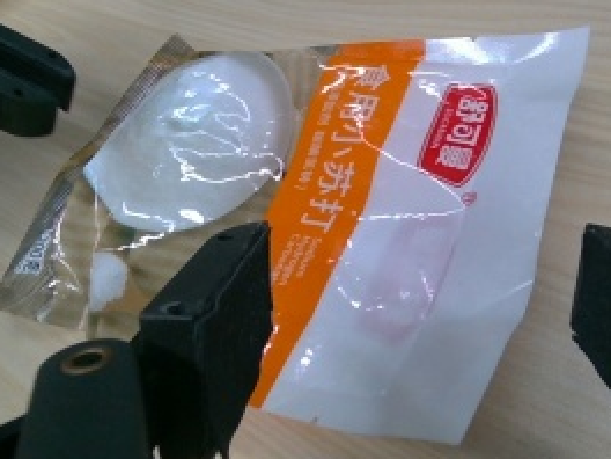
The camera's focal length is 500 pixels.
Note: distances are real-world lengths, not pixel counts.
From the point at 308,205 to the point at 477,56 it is 8.4 centimetres.
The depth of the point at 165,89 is 22.3 centimetres.
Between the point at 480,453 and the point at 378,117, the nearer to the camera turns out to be the point at 480,453.
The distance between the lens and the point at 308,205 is 17.4 centimetres.
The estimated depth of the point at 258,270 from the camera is 9.0 centimetres.
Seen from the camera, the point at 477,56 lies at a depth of 18.0 centimetres.
